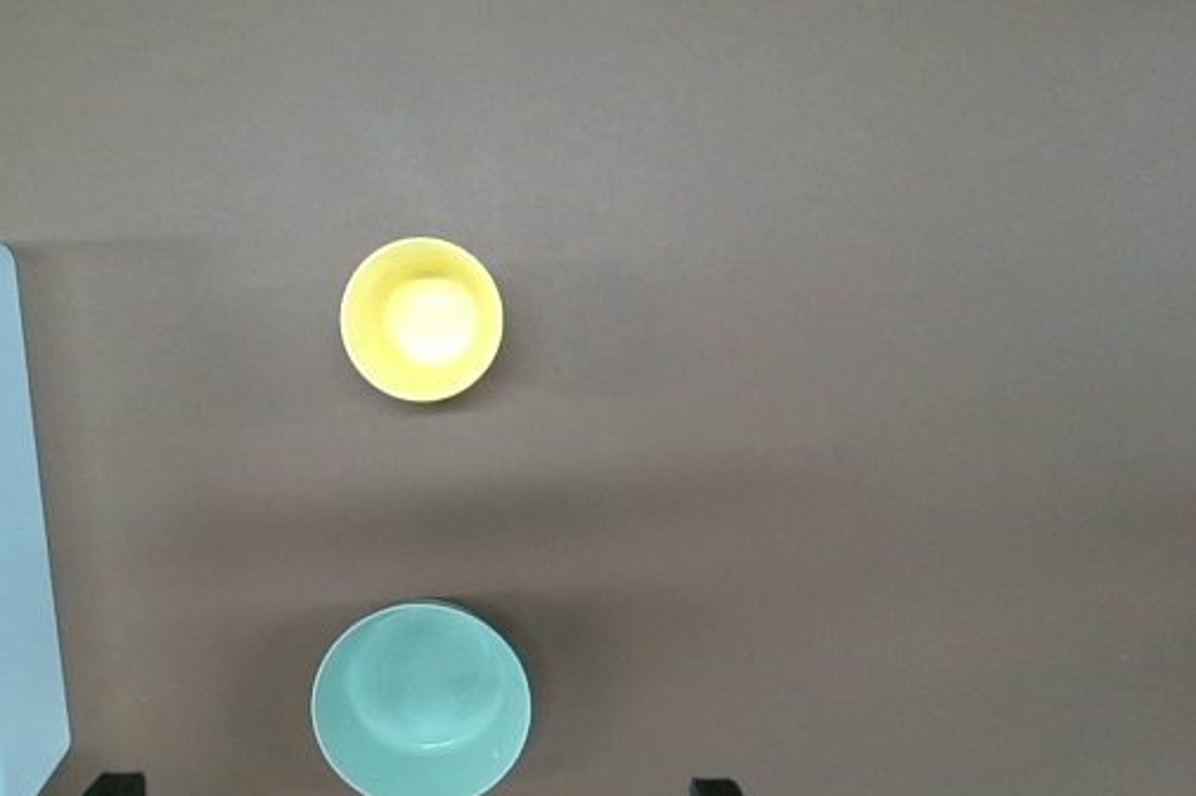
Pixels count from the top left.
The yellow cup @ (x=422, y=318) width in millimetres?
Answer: 83 mm
